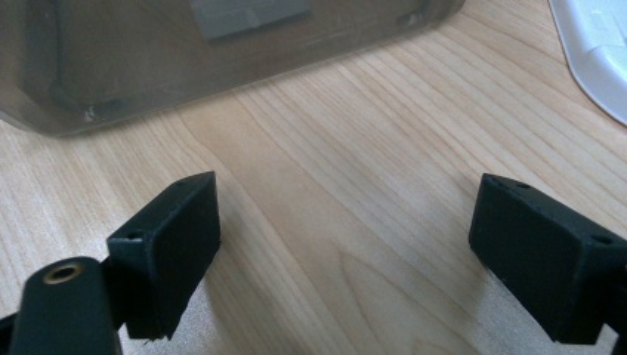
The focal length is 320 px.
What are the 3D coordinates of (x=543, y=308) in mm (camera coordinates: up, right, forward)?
(-27, 48, 66)

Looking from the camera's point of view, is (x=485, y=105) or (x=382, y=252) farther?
(x=485, y=105)

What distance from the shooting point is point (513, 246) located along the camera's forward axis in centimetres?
7.4

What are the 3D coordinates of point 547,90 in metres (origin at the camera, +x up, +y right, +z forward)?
(0.035, 0.095, 0.129)

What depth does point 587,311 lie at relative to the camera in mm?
61

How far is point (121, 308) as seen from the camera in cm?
6.2

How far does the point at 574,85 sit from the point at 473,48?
0.138 ft

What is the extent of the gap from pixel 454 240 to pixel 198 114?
101mm

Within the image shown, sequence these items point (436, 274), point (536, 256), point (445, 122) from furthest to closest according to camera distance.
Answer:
point (445, 122) > point (436, 274) > point (536, 256)

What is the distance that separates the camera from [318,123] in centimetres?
12.1

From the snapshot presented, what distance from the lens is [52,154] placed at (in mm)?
115

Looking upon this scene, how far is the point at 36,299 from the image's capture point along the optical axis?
0.051 metres

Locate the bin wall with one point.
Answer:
[148,67]

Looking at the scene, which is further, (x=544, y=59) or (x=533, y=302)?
(x=544, y=59)

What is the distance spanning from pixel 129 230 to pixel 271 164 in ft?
0.189

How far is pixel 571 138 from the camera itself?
0.118 metres

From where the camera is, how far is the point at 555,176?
0.111 metres

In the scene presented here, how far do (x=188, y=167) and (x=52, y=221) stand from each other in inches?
1.78
